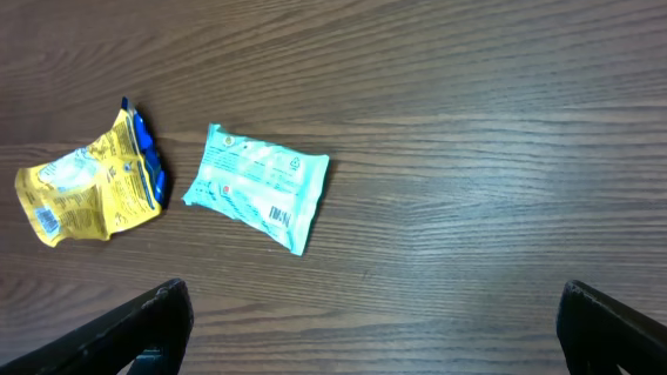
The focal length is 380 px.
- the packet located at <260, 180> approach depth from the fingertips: 22.5 cm
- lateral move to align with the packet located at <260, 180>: left: 10.0 cm
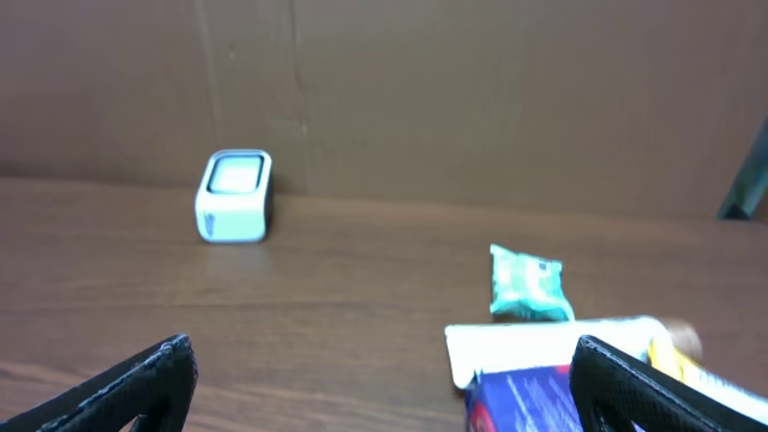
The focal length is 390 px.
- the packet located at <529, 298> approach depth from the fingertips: 25.3 cm
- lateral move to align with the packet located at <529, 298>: right: 15.0 cm
